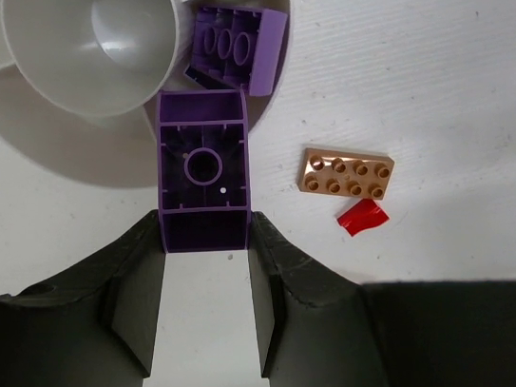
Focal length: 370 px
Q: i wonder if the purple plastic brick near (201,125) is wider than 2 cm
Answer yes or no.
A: Yes
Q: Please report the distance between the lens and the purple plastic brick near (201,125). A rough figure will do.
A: 14 cm
